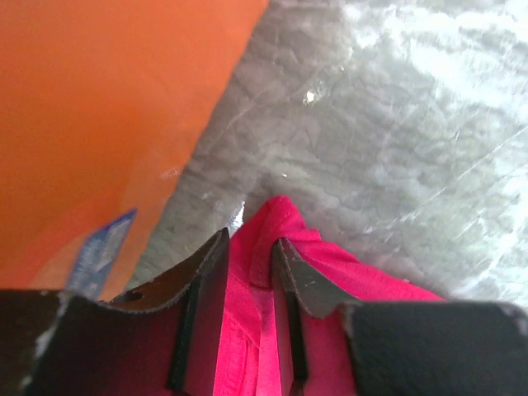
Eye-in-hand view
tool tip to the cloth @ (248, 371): 3.1 in.
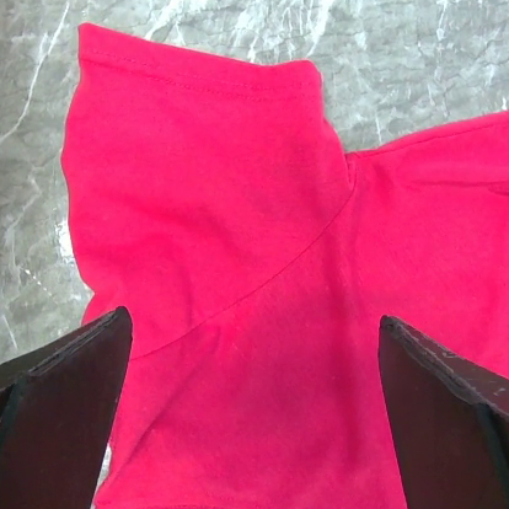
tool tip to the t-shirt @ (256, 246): 5.4 in.
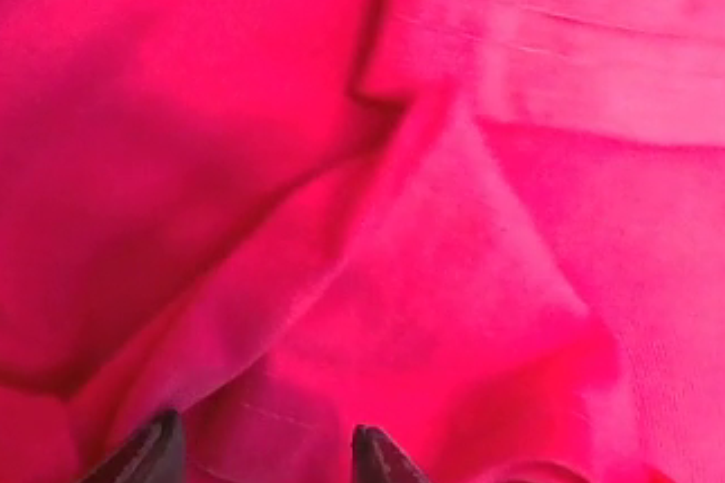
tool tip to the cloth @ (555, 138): 3.2 in.
